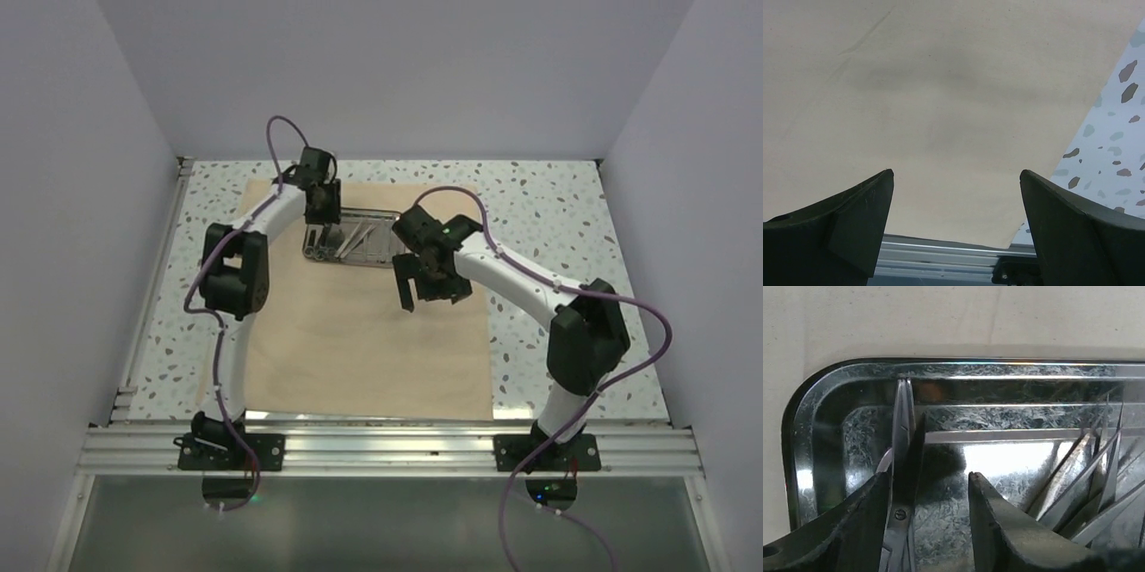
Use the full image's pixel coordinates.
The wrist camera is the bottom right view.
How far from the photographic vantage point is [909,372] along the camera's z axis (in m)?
0.147

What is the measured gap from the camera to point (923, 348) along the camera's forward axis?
5.86 inches

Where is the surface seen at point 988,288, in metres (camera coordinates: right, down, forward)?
(0.015, -0.060, 0.147)

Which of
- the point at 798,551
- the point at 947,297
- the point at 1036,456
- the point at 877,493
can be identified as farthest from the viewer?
the point at 1036,456

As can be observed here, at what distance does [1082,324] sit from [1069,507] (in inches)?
3.58

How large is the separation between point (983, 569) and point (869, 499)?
0.136 feet

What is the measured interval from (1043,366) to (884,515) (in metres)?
0.094

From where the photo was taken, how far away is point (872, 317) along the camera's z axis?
14.2 centimetres

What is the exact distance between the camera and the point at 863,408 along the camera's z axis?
15.0cm

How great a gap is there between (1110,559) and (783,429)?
140 mm

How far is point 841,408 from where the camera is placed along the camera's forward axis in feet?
0.484

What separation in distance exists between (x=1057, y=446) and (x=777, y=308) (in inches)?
5.45

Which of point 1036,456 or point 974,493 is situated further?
point 1036,456

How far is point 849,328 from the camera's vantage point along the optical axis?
142 mm

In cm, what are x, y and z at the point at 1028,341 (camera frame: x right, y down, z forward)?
(3.3, -3.9, 15.6)

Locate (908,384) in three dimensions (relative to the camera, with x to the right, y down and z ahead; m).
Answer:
(-0.019, -0.019, 0.149)

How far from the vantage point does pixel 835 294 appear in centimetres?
13.7

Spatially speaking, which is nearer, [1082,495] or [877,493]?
[877,493]

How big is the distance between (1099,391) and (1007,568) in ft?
0.420

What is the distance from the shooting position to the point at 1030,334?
0.155m

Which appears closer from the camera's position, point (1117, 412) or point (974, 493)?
point (974, 493)

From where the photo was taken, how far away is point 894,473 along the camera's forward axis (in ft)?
0.513

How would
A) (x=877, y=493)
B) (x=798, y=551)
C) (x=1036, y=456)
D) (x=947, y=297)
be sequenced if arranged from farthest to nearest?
1. (x=1036, y=456)
2. (x=947, y=297)
3. (x=877, y=493)
4. (x=798, y=551)
